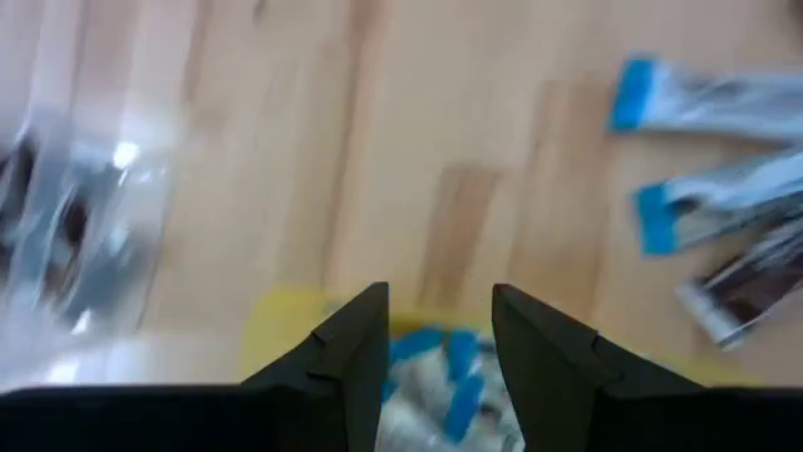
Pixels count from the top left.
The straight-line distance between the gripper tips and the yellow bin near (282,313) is 15 cm.
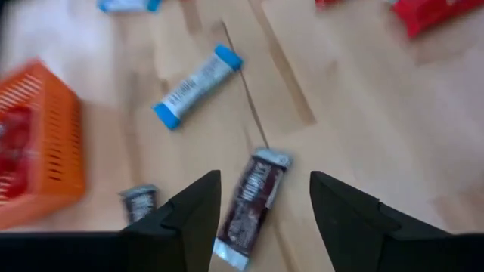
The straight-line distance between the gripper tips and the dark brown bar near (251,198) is 8 cm.
